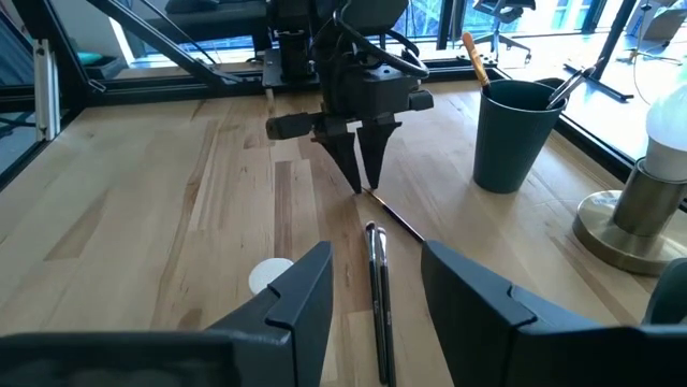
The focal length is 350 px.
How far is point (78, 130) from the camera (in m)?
0.52
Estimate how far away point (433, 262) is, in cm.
9.3
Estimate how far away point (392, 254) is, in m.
0.33
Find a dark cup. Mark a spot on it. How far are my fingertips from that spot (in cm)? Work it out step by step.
Where the fingertips would meet: at (384, 252), depth ≈ 10.9 cm
Dark cup: at (516, 123), depth ≈ 33.0 cm
Ahead = object depth − fingertip depth = 33.0 − 10.9 = 22.1 cm
Right of the fingertips ≈ 14.8 cm
Down from the fingertips ≈ -8.6 cm
Straight-line distance = √(ahead² + right² + down²) = √(22.1² + 14.8² + (-8.6)²) = 28.0 cm
